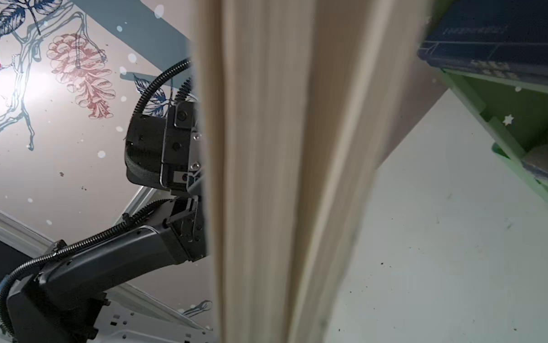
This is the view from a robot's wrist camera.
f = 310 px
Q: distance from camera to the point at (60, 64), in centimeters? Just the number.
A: 58.0
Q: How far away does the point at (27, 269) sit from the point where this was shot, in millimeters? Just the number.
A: 367
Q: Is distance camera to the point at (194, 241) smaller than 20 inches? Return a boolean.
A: True
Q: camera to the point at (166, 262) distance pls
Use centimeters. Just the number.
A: 34.6
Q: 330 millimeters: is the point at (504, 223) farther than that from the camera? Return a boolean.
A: True
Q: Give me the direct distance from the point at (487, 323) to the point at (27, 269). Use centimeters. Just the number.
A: 55.1
